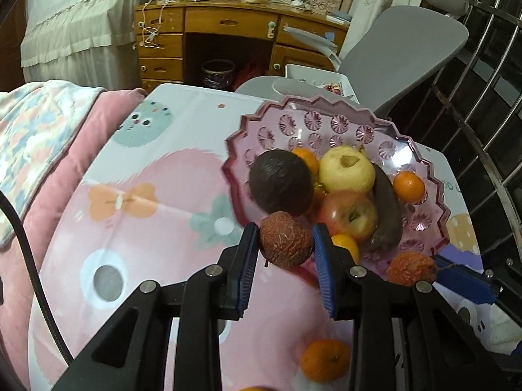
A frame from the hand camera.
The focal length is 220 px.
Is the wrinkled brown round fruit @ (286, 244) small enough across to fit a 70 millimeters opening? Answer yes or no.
yes

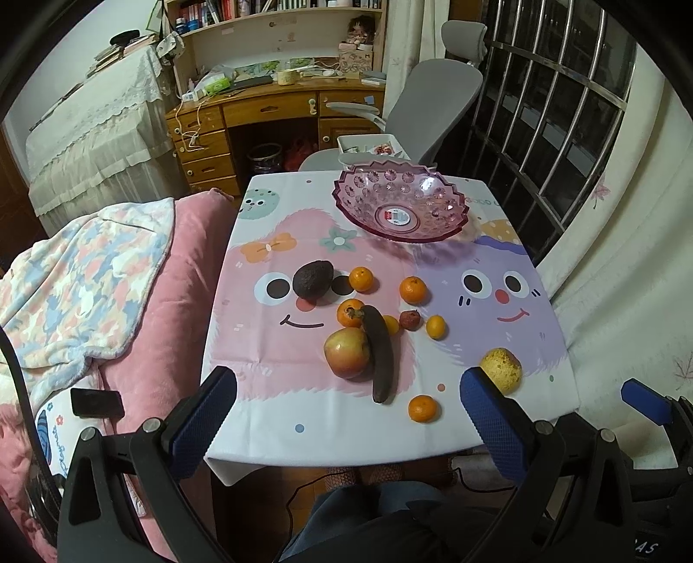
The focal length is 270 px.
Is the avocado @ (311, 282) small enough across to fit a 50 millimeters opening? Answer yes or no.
no

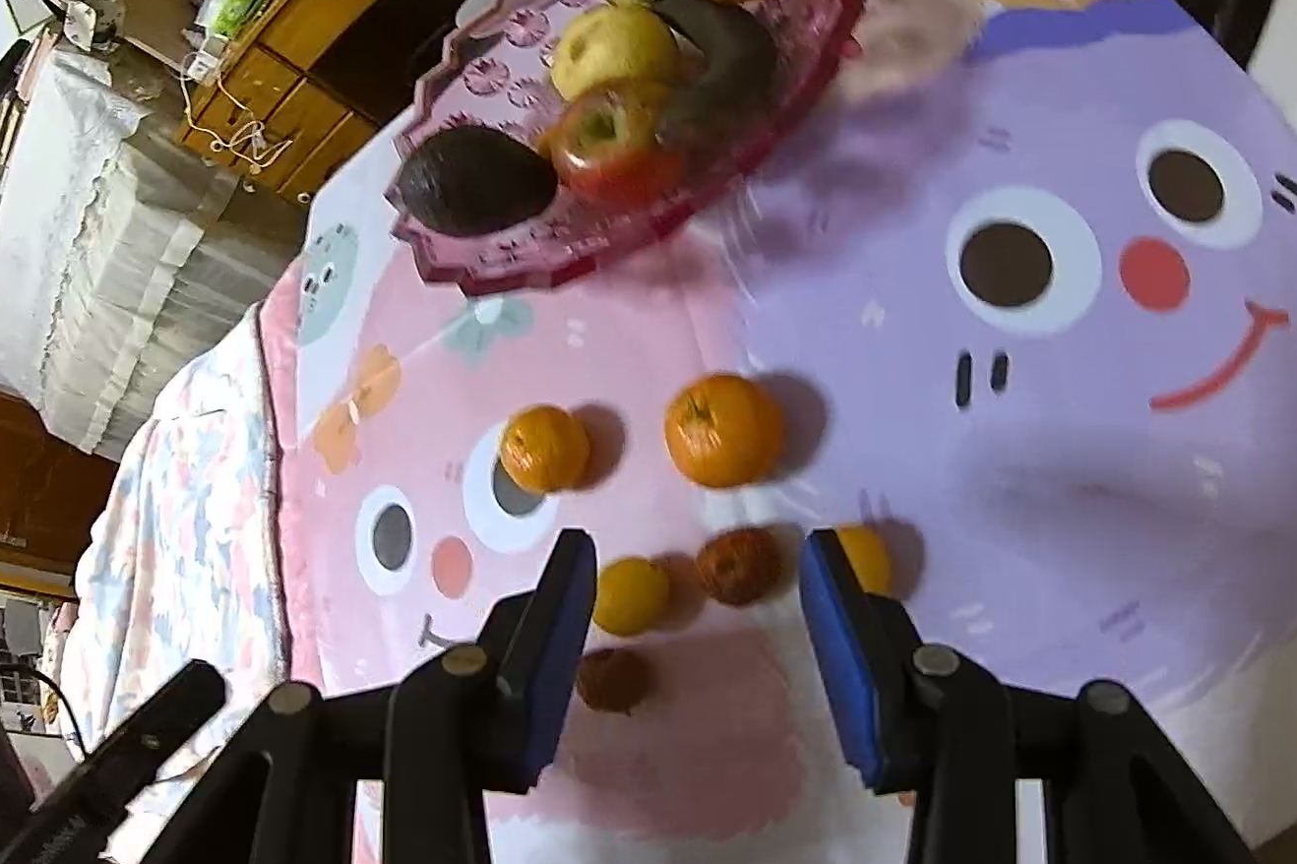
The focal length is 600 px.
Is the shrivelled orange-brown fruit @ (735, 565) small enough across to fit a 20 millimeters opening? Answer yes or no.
no

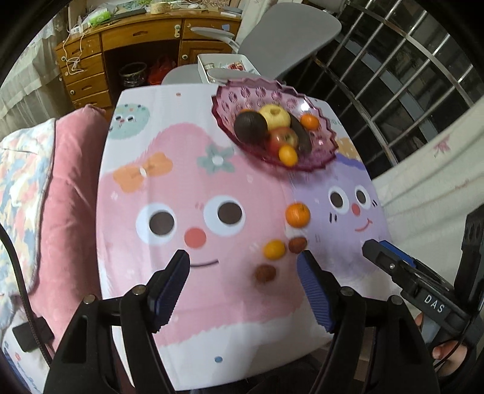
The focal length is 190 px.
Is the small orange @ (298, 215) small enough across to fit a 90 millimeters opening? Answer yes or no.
yes

